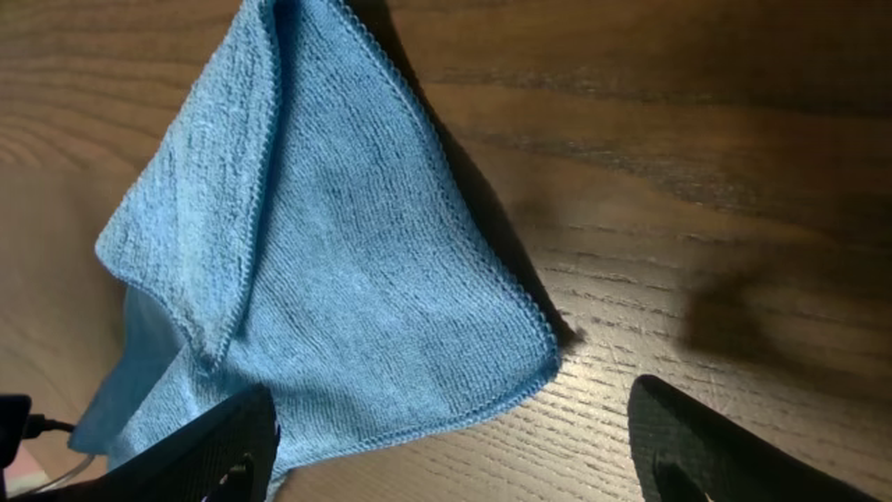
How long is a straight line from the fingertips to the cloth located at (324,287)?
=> Roughly 0.082 m.
